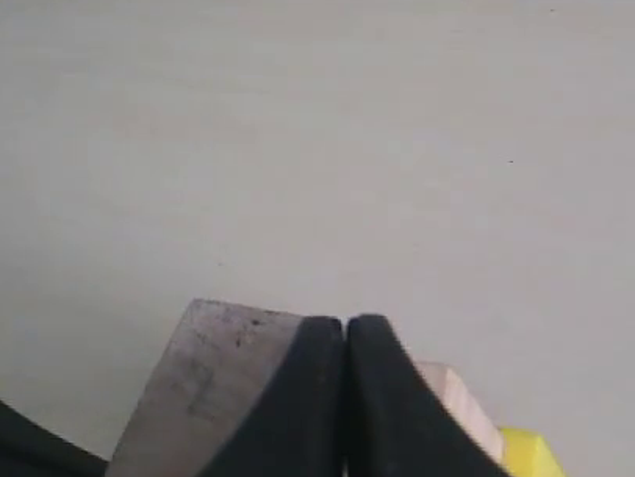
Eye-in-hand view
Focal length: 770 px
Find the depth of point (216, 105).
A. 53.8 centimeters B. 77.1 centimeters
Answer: A. 53.8 centimeters
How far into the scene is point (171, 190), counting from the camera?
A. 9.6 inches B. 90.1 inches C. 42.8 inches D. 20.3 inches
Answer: D. 20.3 inches
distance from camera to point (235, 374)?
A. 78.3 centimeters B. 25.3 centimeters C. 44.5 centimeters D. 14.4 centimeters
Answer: D. 14.4 centimeters
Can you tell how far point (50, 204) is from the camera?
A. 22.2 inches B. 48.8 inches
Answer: A. 22.2 inches
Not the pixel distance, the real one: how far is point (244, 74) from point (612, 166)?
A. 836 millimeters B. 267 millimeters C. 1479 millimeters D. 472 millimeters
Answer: B. 267 millimeters
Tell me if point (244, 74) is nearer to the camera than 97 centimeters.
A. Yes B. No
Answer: A. Yes
